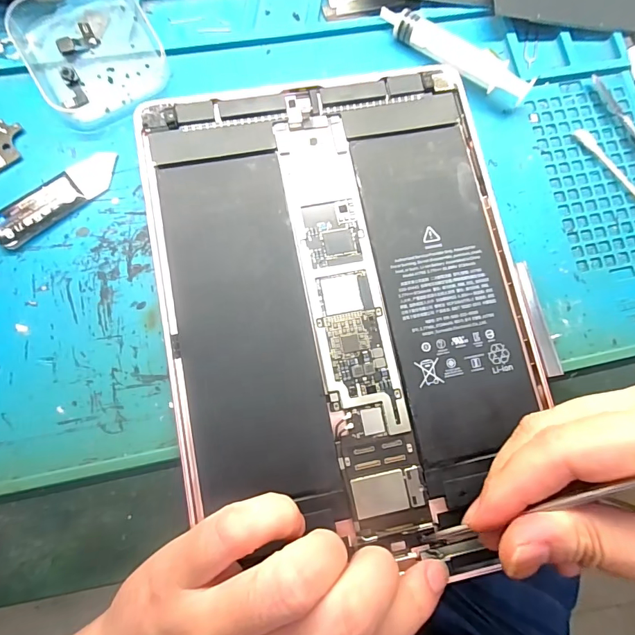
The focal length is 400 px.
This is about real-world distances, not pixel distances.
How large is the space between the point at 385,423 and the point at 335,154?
140 mm

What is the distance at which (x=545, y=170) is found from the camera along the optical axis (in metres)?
0.221

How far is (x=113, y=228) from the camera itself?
0.200m

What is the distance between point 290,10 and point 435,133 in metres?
0.108

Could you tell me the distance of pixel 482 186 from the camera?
21.2cm

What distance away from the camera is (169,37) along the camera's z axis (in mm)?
218

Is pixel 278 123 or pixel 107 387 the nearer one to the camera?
pixel 107 387

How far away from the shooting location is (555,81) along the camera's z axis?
23.1cm

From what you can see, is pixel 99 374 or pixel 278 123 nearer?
pixel 99 374

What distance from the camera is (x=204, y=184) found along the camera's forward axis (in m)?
0.203

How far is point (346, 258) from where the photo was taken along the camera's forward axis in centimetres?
20.1

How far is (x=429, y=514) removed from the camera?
0.599ft

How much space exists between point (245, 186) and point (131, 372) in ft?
0.352

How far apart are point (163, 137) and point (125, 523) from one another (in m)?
0.185

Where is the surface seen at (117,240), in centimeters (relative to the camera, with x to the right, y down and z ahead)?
(-9.9, -3.8, 19.9)

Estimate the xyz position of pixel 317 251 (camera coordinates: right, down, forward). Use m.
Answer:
(0.000, -0.033, 0.201)

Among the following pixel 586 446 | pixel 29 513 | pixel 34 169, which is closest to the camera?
pixel 586 446

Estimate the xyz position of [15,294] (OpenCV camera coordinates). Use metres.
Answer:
(-0.144, -0.011, 0.191)

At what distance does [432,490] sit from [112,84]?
25.7 centimetres

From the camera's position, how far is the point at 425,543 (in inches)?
7.14

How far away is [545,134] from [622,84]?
59 millimetres

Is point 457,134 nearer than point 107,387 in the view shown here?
No

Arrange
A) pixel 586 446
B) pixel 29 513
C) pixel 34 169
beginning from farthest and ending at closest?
pixel 34 169 > pixel 29 513 > pixel 586 446
